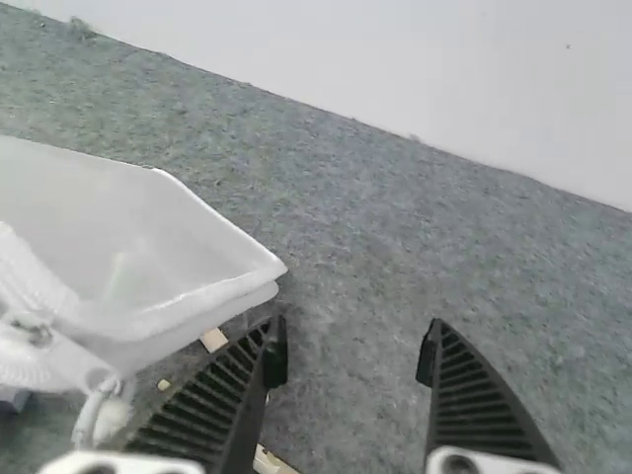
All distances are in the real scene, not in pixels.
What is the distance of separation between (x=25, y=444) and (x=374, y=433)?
182 millimetres

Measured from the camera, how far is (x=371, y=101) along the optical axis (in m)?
0.505

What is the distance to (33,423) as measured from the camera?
0.221m

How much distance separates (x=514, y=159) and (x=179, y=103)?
372 mm

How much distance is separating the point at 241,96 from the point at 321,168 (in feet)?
0.475

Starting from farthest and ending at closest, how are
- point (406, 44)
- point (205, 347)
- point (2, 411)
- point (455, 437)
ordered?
point (406, 44), point (205, 347), point (2, 411), point (455, 437)

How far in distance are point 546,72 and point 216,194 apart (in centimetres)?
33.8

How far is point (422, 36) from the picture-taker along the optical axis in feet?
1.470

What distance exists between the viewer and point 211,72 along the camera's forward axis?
1.745ft

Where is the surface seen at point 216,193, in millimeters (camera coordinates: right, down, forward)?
(-94, -38, 382)

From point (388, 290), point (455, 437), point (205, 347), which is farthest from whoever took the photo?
point (388, 290)

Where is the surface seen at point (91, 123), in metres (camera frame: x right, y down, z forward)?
(-0.217, -0.105, 0.414)

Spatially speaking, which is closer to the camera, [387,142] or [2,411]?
[2,411]

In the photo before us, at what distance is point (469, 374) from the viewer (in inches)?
3.87

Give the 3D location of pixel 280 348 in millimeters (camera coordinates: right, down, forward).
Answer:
(-12, 29, 116)

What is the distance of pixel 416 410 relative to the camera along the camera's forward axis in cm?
28.2

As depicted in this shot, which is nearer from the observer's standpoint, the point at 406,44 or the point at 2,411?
the point at 2,411

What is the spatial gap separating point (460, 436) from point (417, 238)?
326 millimetres

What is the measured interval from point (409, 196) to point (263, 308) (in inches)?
8.03

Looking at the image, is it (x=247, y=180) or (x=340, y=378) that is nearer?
(x=340, y=378)

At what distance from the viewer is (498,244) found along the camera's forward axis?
42.0cm

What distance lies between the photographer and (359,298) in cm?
33.7

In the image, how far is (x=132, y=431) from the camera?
8.1 centimetres
